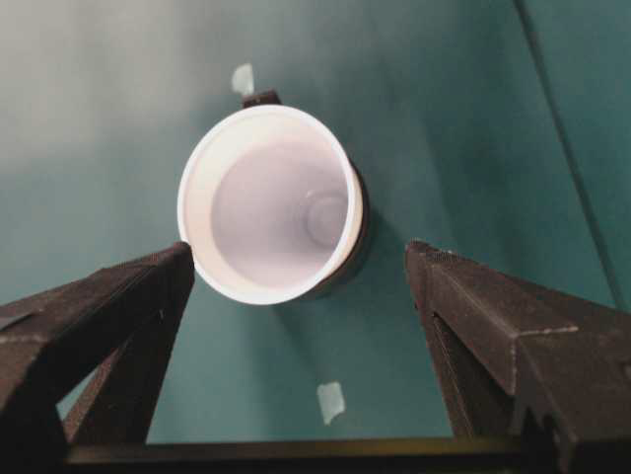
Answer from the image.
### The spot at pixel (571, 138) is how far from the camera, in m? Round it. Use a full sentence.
Looking through the camera, the spot at pixel (571, 138) is about 0.34 meters away.

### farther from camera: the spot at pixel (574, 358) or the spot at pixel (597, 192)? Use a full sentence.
Of the pair the spot at pixel (574, 358) and the spot at pixel (597, 192), the one farther out is the spot at pixel (597, 192).

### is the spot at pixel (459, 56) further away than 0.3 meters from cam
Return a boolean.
true

